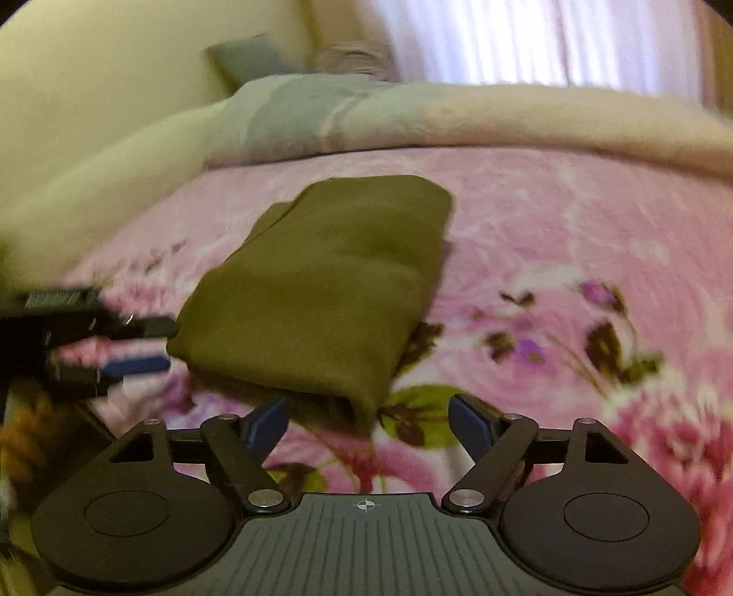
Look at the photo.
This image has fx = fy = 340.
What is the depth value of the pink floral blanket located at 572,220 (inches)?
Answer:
13.0 inches
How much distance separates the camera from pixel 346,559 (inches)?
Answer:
1.7 inches
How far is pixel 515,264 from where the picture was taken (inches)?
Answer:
11.1 inches
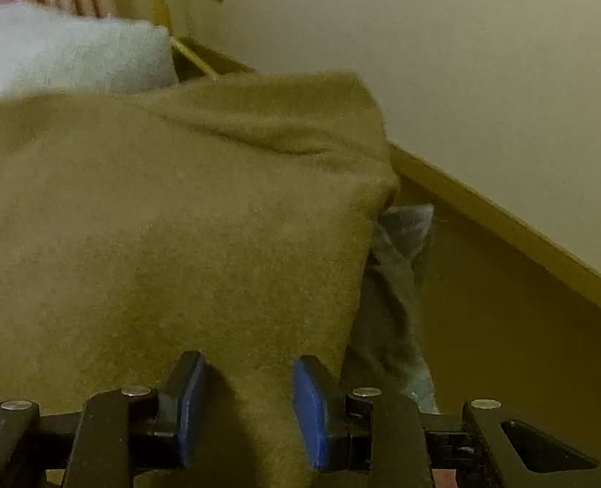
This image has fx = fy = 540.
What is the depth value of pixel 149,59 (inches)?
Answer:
29.1 inches
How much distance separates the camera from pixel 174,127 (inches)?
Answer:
8.5 inches
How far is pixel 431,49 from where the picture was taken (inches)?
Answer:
50.2 inches
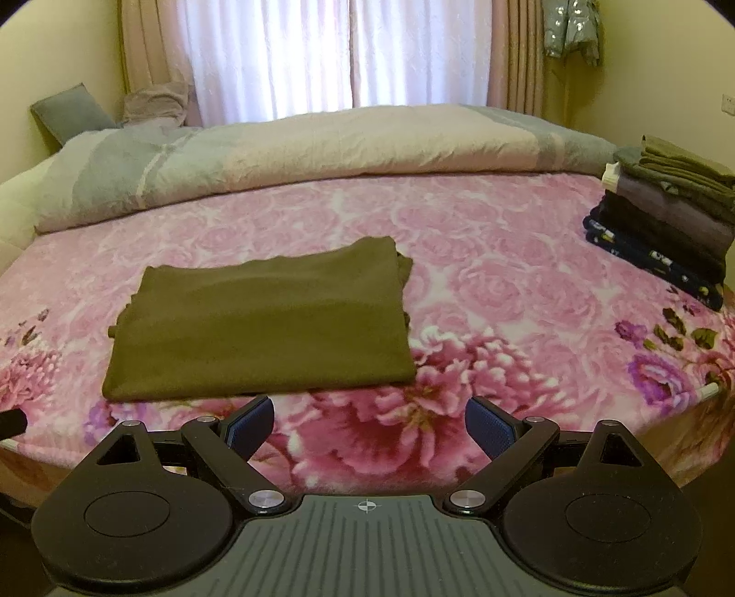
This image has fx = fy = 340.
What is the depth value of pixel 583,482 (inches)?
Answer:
2.2 inches
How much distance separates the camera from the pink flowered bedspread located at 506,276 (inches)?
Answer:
17.8 inches
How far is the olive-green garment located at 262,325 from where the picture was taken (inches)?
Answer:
14.2 inches
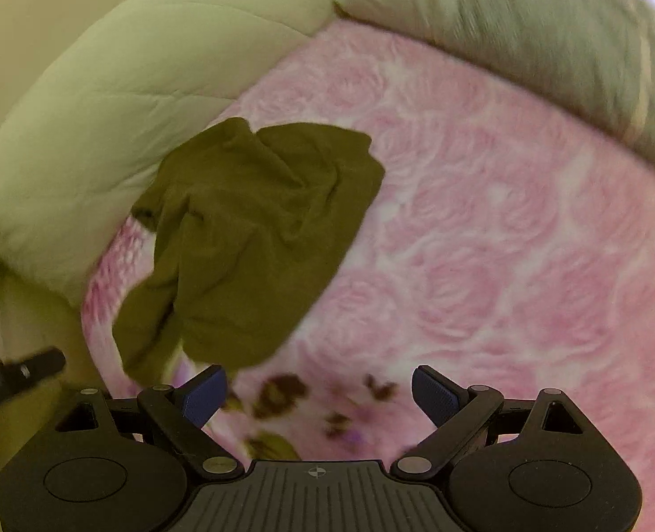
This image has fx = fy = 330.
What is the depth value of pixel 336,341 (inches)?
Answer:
11.9 inches
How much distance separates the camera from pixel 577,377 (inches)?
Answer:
9.0 inches
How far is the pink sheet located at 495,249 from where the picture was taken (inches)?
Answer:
11.7 inches
